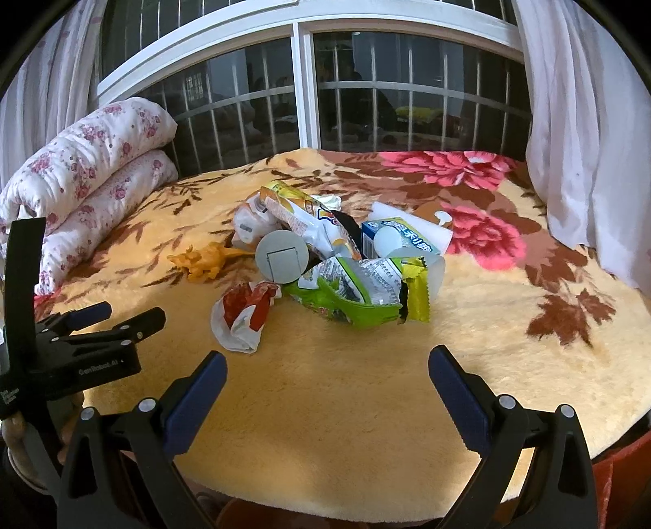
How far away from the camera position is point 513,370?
145mm

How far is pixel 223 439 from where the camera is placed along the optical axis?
0.429ft

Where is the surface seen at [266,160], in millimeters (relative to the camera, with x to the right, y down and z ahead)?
(-166, -328, 604)

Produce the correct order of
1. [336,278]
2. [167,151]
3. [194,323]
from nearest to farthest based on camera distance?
1. [336,278]
2. [194,323]
3. [167,151]

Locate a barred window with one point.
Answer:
[304,93]

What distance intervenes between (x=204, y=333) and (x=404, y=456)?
18.6cm

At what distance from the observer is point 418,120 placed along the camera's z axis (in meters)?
0.609

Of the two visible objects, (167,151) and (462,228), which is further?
(167,151)

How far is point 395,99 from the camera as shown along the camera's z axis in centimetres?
57.8

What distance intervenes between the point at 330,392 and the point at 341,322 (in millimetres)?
67

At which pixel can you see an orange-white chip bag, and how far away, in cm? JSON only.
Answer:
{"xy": [309, 215], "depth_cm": 23.9}

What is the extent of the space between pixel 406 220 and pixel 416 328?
0.526 feet

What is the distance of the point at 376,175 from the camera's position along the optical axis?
505 millimetres

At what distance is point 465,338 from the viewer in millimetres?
183

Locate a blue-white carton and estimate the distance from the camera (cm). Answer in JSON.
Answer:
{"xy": [403, 240], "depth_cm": 25.1}

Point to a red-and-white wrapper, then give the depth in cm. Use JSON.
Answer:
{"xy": [243, 313], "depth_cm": 17.4}

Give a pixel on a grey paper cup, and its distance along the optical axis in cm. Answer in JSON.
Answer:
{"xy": [280, 260], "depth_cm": 22.3}

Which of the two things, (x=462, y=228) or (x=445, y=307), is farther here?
(x=462, y=228)

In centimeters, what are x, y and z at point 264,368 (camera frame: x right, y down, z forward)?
(-4.6, 6.2, 17.0)

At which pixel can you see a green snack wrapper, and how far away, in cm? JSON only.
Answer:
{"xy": [350, 293], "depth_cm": 16.5}

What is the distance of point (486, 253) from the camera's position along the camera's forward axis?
29.6cm

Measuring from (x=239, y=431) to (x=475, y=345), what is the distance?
7.38 inches

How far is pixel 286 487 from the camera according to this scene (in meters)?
0.113
